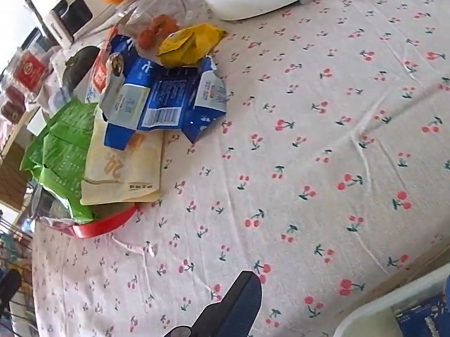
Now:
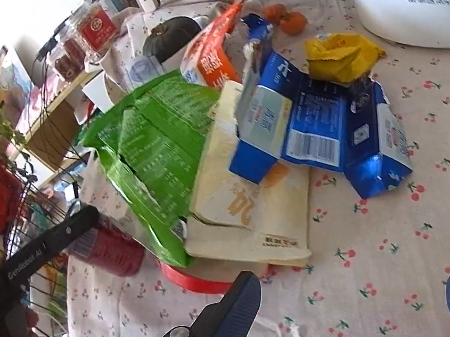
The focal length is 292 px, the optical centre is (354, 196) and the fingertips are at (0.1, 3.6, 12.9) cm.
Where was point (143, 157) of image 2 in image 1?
[57, 161]
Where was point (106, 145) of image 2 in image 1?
[36, 164]
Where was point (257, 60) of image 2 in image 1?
[119, 66]
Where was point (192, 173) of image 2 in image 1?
[85, 158]
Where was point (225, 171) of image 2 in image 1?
[102, 146]
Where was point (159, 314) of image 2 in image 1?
[84, 270]
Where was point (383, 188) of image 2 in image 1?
[197, 129]
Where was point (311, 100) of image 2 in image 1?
[166, 84]
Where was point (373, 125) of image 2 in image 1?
[197, 88]
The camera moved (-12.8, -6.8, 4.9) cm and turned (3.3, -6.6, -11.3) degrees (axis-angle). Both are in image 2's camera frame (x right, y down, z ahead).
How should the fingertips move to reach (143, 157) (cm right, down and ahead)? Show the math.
In image 1: (57, 161)
Lens distortion: too large to triangulate
Estimated depth ≈ 17.1 cm
Right of the camera ≈ -15.5 cm
Down from the camera ≈ -2.9 cm
From the fingertips = (right, down, depth) - fingertips = (-15.5, -2.9, 17.1) - (0.1, 3.6, 12.9) = (-15.6, -6.5, 4.2) cm
If I closed now, would that point be between the fingertips? no
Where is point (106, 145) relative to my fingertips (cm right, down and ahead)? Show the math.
In image 1: (36, 164)
Lens distortion: too large to triangulate
Estimated depth ≈ 16.1 cm
Right of the camera ≈ -19.2 cm
Down from the camera ≈ -4.0 cm
From the fingertips = (right, down, depth) - fingertips = (-19.2, -4.0, 16.1) - (0.1, 3.6, 12.9) = (-19.3, -7.6, 3.2) cm
If I closed now, would that point be between the fingertips? no
